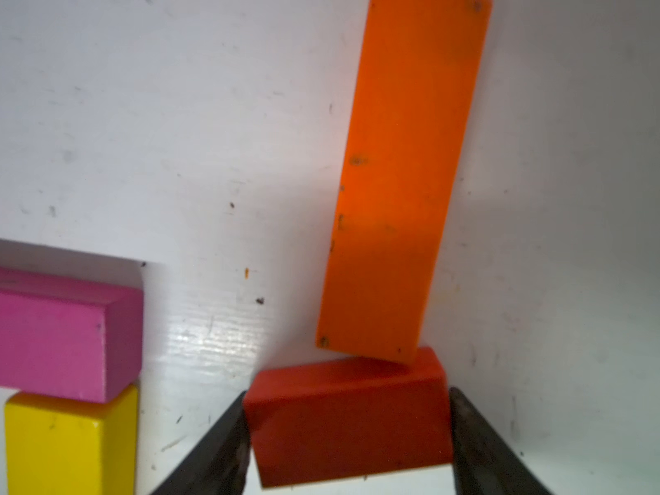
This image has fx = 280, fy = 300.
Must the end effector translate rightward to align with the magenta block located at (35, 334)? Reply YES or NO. NO
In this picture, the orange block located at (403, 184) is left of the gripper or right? Right
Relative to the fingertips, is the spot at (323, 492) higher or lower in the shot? Lower
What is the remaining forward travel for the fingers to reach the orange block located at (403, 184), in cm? 0.8 cm
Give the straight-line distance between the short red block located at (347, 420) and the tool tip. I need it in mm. 19 mm
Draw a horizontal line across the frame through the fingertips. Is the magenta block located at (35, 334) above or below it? Above
